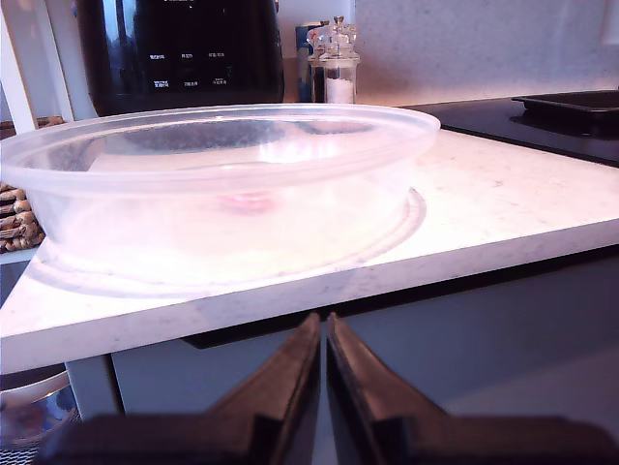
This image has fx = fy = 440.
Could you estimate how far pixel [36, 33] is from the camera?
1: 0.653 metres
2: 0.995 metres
1
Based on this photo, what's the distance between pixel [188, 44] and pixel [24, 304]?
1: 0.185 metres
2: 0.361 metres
2
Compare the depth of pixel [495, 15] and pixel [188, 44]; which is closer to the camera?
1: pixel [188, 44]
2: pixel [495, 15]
1
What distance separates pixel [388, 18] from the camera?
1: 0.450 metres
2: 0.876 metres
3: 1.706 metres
2
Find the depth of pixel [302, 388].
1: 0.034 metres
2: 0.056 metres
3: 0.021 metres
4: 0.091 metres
4
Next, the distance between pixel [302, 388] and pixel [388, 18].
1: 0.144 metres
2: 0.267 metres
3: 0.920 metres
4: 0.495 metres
3
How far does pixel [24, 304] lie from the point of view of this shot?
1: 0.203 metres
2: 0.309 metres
1
